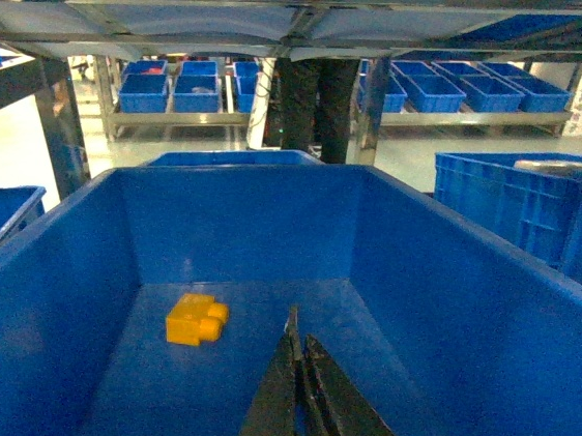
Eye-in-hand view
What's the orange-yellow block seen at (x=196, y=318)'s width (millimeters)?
~65 millimeters

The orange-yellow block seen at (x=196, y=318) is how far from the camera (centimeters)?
~45.9 centimeters

